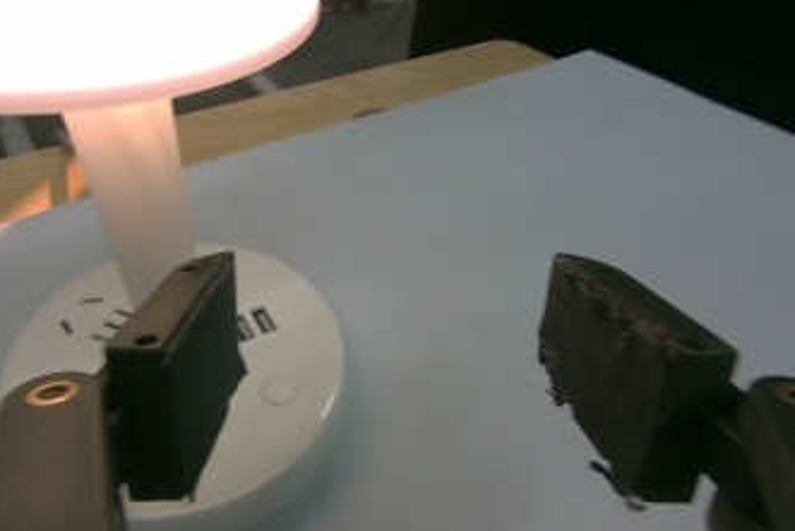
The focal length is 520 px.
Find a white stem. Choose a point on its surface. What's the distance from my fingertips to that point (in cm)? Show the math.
Where the fingertips would meet: at (388, 306), depth ≈ 11.4 cm
White stem: at (121, 135), depth ≈ 11.3 cm
Ahead = object depth − fingertip depth = 11.3 − 11.4 = -0.1 cm
Right of the fingertips ≈ -5.8 cm
Down from the fingertips ≈ -3.7 cm
Total distance = √(ahead² + right² + down²) = √((-0.1)² + (-5.8)² + (-3.7)²) = 6.9 cm
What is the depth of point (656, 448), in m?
0.071
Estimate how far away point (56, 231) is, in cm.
26.6
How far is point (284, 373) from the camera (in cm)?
18.0
